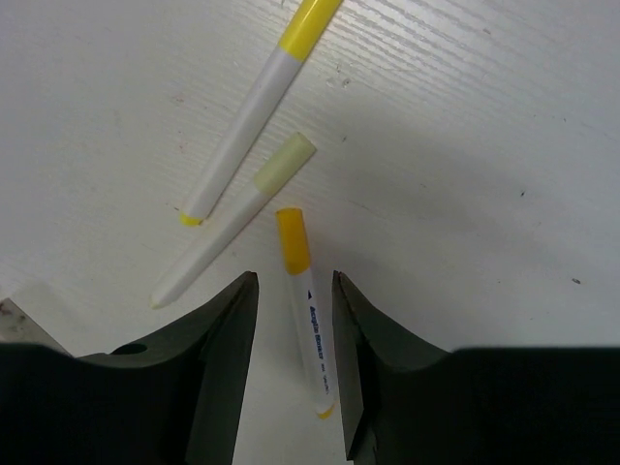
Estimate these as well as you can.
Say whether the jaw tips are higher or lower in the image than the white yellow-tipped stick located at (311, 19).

lower

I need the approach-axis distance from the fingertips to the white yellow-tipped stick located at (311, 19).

78 millimeters

